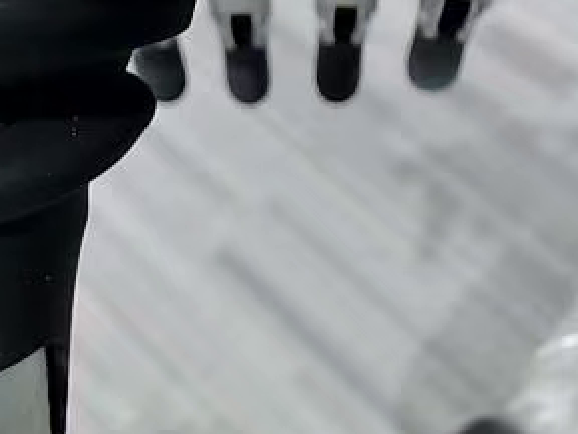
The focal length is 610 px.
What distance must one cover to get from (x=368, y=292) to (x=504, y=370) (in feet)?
0.417

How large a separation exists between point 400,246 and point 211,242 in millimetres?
175

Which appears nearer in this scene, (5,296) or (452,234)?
(5,296)

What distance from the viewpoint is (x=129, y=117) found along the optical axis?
6.8 cm

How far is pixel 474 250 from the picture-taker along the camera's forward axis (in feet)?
1.826

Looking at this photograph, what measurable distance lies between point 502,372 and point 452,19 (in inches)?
17.42

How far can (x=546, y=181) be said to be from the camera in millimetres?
566

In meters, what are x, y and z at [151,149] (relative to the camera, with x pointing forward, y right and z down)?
(0.602, -0.138, -0.068)

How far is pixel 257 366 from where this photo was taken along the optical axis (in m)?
0.548

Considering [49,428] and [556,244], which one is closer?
[49,428]

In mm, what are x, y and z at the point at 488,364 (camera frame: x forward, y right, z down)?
(532, 168, 123)

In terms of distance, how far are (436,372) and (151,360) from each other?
25.1 centimetres

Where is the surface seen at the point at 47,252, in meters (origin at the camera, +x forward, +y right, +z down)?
(0.066, -0.027, 0.004)

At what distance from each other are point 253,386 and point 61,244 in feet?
1.635

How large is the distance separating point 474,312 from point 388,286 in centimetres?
7.6

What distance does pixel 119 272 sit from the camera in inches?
22.85

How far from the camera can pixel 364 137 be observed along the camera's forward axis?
0.588 meters

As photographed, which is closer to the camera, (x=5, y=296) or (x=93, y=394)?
(x=5, y=296)

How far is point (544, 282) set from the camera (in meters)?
0.545

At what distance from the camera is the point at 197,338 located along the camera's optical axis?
1.833 feet

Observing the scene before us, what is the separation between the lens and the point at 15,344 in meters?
0.066
